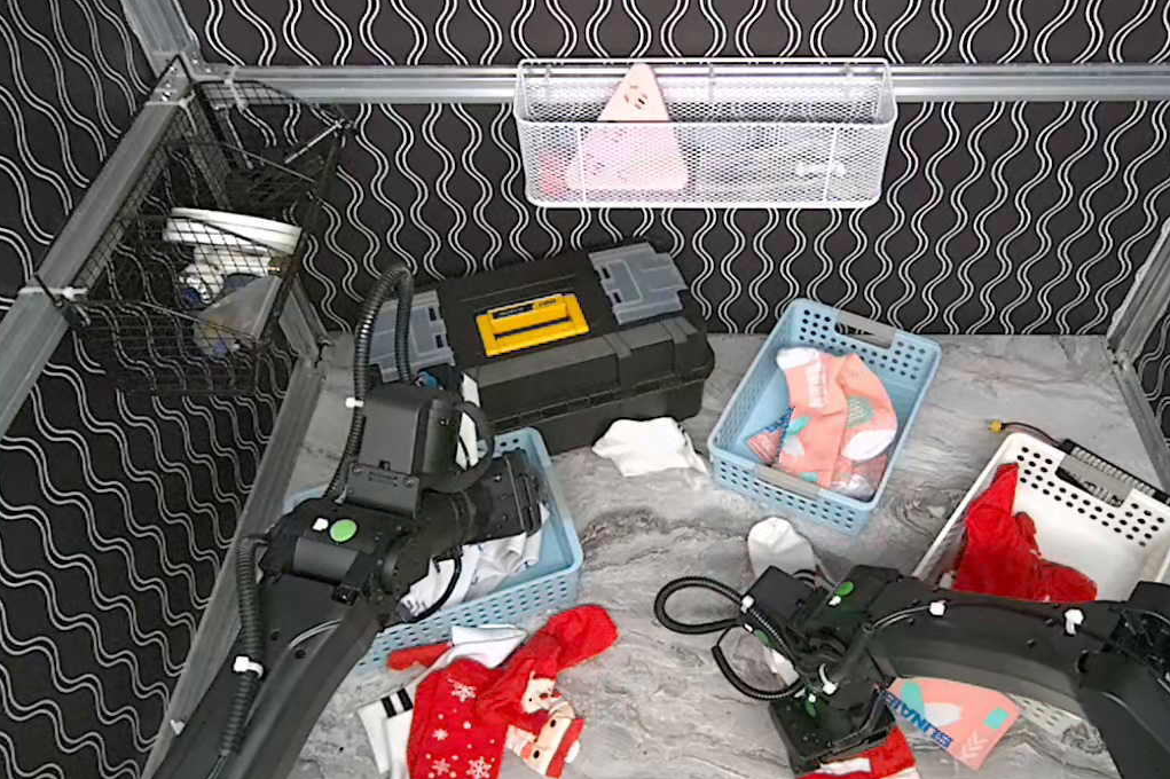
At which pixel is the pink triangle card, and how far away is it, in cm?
(633, 147), 88.2 cm
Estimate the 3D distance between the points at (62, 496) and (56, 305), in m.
0.175
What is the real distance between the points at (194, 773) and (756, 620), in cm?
45.0
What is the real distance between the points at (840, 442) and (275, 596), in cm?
69.9
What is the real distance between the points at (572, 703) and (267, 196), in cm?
64.7
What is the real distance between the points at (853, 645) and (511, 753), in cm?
40.8
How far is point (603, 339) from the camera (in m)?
0.988
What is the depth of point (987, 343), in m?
1.233
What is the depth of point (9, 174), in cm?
70.4
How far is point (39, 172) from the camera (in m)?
0.738
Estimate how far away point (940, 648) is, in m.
0.577
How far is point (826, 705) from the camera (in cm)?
73.5
